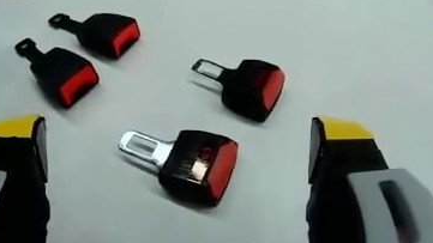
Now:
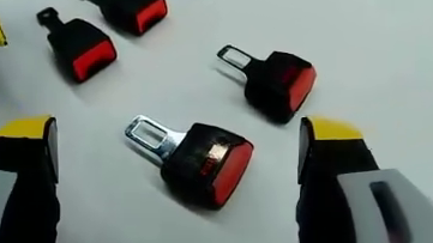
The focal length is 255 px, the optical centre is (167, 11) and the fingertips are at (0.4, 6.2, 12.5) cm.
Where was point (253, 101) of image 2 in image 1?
[231, 105]
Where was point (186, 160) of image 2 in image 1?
[179, 163]
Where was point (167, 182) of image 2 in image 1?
[164, 187]
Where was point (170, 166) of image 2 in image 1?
[166, 172]
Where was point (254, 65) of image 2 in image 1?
[227, 74]
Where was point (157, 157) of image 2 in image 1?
[153, 166]
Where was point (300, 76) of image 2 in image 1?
[270, 78]
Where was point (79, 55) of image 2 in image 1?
[64, 82]
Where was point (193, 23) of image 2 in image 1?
[166, 42]
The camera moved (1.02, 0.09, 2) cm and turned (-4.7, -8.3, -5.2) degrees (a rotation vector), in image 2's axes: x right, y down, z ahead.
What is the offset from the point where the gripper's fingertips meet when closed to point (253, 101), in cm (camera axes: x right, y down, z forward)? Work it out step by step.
In image 1: (231, 105)
Lens distortion: too large to triangulate
Estimated depth ≈ 18.7 cm
Right of the camera ≈ 6.9 cm
Down from the camera ≈ 7.3 cm
Offset = (right, down, depth) - fingertips = (6.9, 7.3, 18.7) - (0.4, 6.2, 12.5) = (6.5, 1.1, 6.2) cm
Between the fingers? no
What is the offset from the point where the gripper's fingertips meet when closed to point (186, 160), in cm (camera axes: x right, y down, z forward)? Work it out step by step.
In image 1: (179, 163)
Lens distortion: too large to triangulate
Estimated depth ≈ 13.4 cm
Right of the camera ≈ 1.1 cm
Down from the camera ≈ 9.0 cm
Offset = (right, down, depth) - fingertips = (1.1, 9.0, 13.4) - (0.4, 6.2, 12.5) = (0.7, 2.8, 0.9) cm
Between the fingers? no
